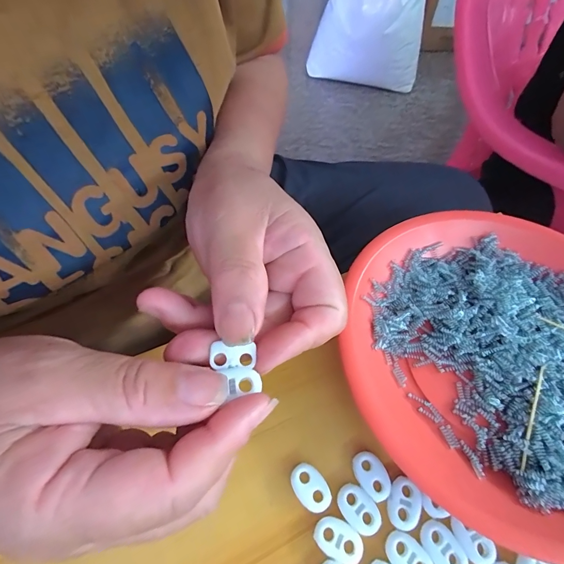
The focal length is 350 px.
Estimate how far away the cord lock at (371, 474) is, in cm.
17.2
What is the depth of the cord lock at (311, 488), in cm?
17.2
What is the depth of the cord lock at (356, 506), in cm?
16.4
